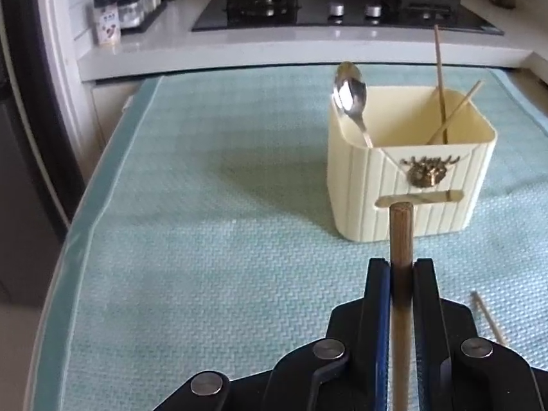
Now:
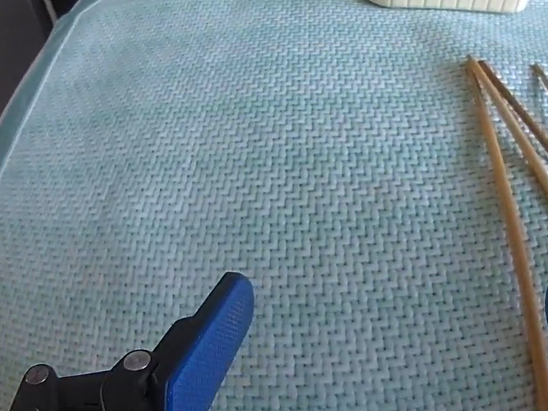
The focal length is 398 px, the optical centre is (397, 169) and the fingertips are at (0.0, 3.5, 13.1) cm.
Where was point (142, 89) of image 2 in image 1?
[174, 326]
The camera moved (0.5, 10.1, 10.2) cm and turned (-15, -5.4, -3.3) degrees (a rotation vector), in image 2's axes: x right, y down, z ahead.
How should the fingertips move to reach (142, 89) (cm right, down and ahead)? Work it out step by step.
Match in image 1: (174, 326)
Lens distortion: too large to triangulate
Depth by eye: about 22.8 cm
Right of the camera: about -17.5 cm
Down from the camera: about -5.5 cm
From the fingertips = (right, down, depth) - fingertips = (-17.5, -5.5, 22.8) - (0.0, 3.5, 13.1) = (-17.5, -9.0, 9.7) cm
Is that point where the fingertips would close? no
